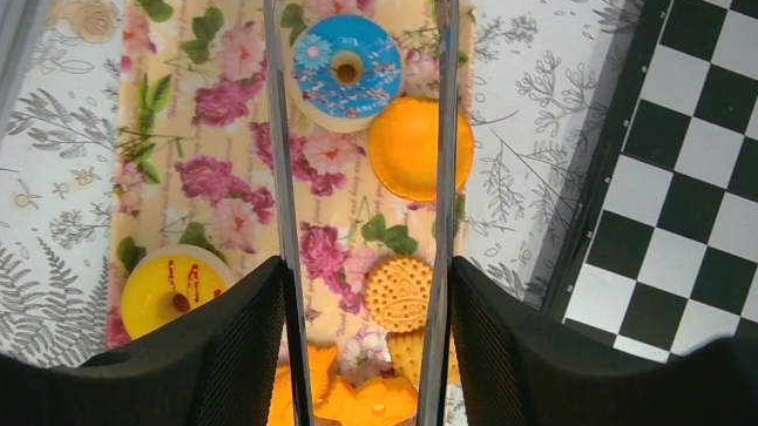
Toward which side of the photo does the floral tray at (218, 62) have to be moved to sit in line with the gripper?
right
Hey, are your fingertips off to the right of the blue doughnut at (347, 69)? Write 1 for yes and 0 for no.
1
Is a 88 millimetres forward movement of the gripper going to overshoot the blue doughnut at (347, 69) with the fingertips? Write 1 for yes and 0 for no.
0
